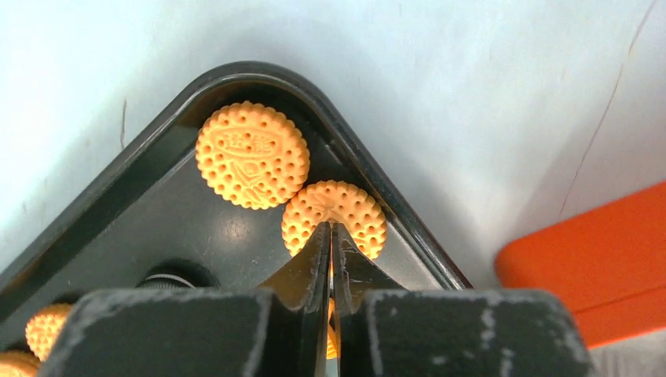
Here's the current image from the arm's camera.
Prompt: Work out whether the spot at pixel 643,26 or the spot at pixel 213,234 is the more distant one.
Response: the spot at pixel 213,234

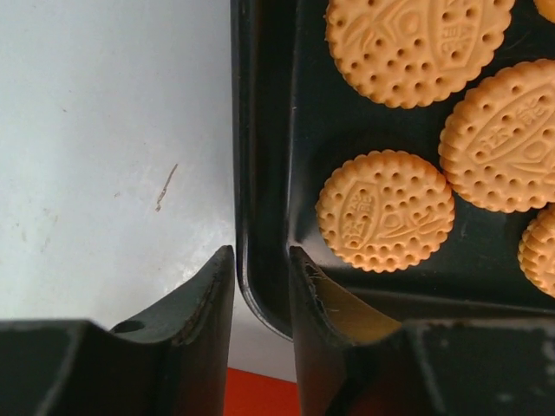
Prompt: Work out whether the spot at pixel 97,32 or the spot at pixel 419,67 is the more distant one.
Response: the spot at pixel 97,32

